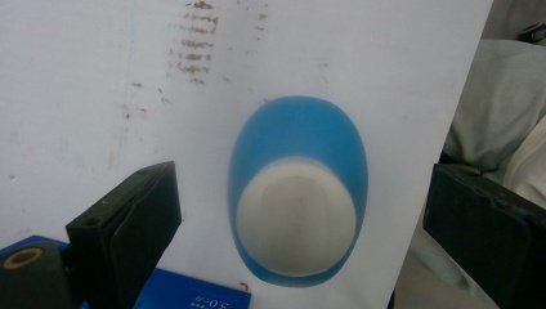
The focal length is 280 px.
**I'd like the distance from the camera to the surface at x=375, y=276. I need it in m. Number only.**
0.273

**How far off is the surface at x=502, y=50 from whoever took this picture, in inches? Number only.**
13.3

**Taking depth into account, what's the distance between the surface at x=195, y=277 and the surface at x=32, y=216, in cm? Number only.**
18.7

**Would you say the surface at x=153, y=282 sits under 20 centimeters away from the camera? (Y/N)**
N

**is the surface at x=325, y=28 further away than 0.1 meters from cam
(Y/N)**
Y

